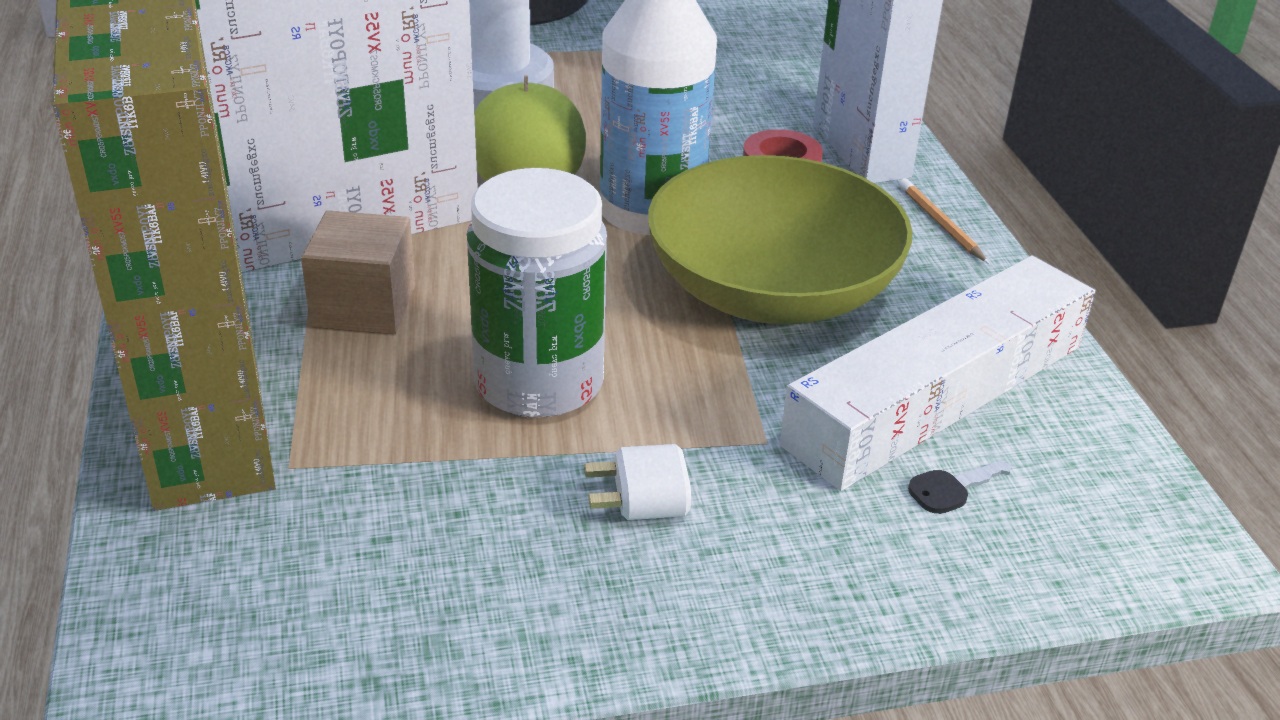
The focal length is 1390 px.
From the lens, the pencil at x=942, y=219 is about 88.8 cm away.
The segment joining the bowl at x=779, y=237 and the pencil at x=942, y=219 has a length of 11.0 cm.
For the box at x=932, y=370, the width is 5.8 cm.
